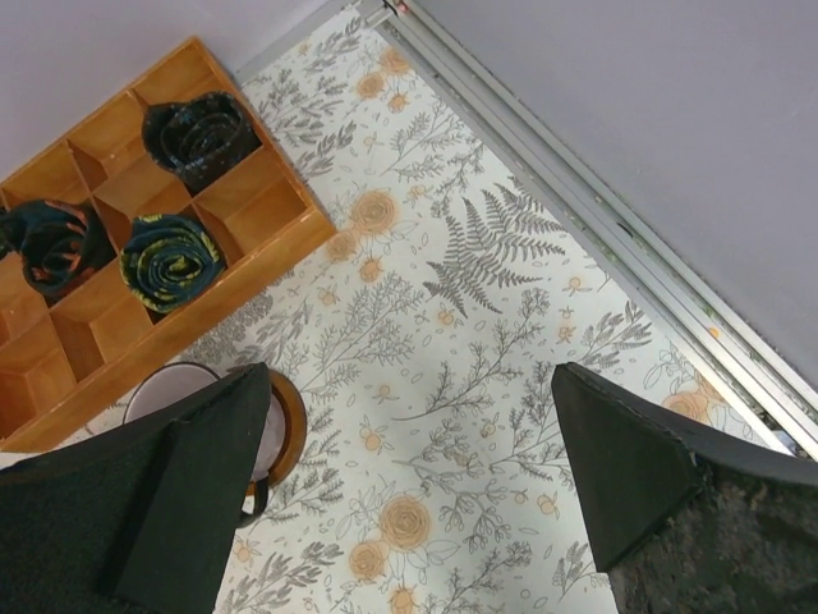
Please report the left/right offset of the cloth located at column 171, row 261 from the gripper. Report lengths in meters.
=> It comes to 0.22m left.
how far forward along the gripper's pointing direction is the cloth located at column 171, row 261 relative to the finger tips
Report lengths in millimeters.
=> It's 238mm.
